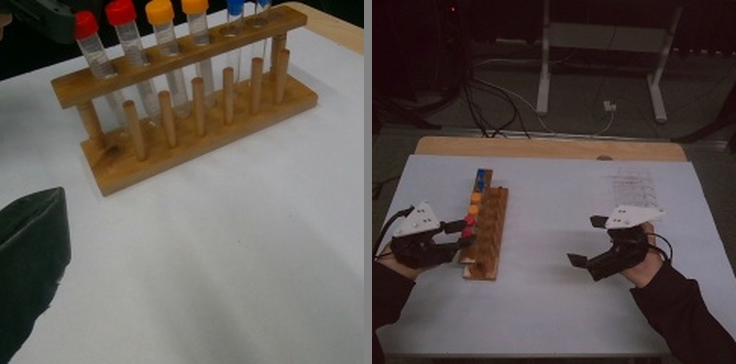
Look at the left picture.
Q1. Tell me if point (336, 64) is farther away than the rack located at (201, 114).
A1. Yes

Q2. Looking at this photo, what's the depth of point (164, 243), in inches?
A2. Roughly 10.1 inches

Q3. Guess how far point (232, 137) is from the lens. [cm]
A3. Roughly 32.0 centimetres

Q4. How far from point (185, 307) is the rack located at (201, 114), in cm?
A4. Roughly 16.4 centimetres

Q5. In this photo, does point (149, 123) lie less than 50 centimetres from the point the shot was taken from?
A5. Yes

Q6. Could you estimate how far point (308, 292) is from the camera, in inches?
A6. Roughly 8.6 inches

